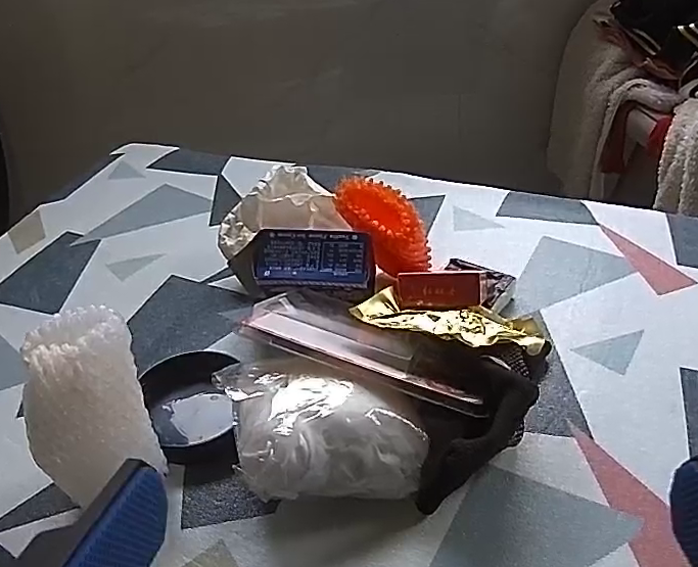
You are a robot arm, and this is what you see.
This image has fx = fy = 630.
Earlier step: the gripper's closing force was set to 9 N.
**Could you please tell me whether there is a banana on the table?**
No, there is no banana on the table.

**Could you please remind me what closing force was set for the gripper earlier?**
The closing force was set to 9 N.

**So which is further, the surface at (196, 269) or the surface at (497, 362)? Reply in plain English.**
In terms of distance to the camera, between the surface at (196, 269) and the surface at (497, 362) the larger belongs to the surface at (196, 269).

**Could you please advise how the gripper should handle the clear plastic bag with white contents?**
Grip it gently from the sides.

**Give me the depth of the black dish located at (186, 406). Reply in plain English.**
The estimated depth of the black dish located at (186, 406) from the camera is 0.435 meters.

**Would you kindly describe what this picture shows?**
A pile of assorted items, including a spiky orange object, crumpled gold foil, a clear plastic bag and a round black dish, sits on a table with a geometric-patterned covering, with blue-and-black gripper fingers at the edges.

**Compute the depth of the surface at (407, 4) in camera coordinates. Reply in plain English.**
From the viewpoint of this photo, the surface at (407, 4) is 1.223 meters away.

